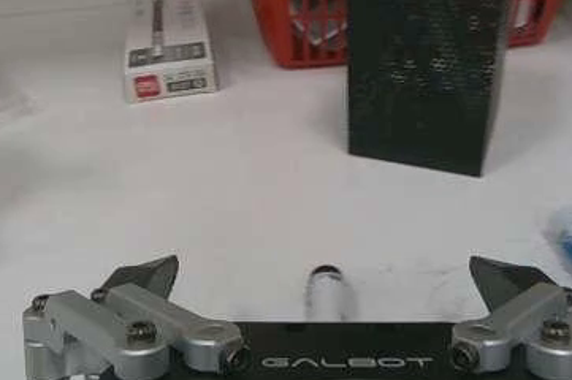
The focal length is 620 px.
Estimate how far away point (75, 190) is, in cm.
32.1
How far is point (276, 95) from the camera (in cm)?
39.6
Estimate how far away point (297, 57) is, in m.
0.420
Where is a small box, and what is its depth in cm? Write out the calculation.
Location: (167, 57)
Edge pixels: (125, 50), (208, 38)
Apparent size = sqrt((208 - 125)**2 + (50 - 38)**2) = 84 px
Actual size ~ 5.6 cm
Distance from the camera = focal length * actual size / apparent size = 620 * 5.6 / 84 = 41.3 cm
